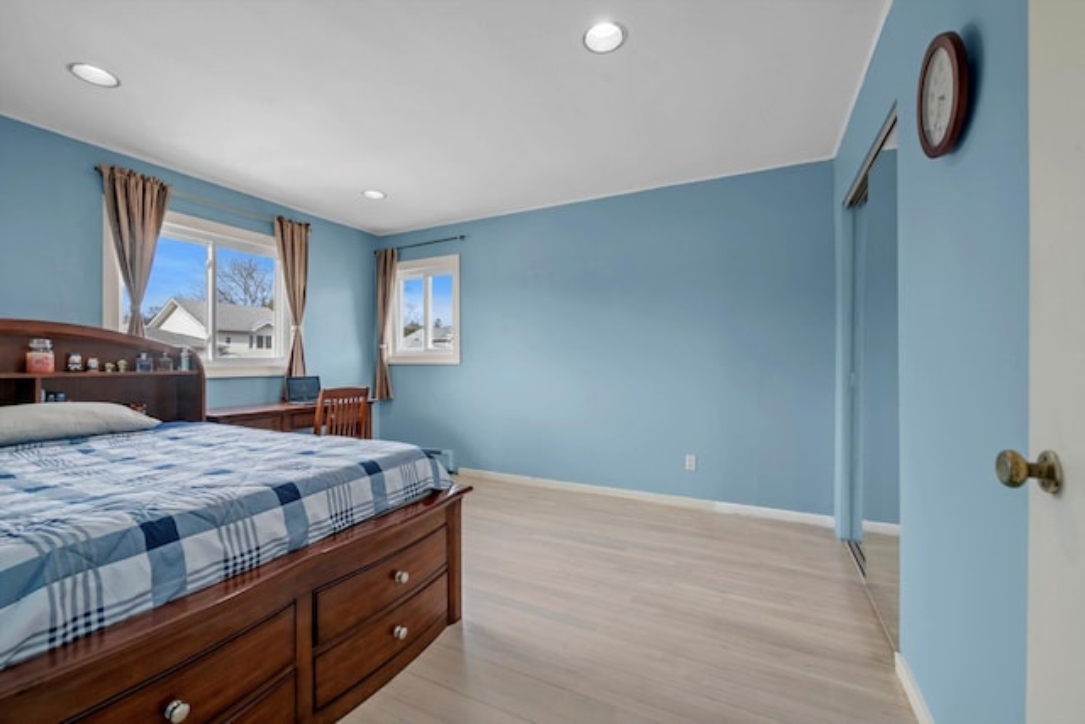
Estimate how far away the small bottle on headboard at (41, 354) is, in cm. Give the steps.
Opposite edges: (40, 338), (40, 374)
Actual span ≈ 19.5 cm
Apparent span = 374 - 338 = 36 px
Focal length ≈ 450 px
Depth = focal length * actual span / apparent span = 450 * 19.5 / 36 = 243.8 cm
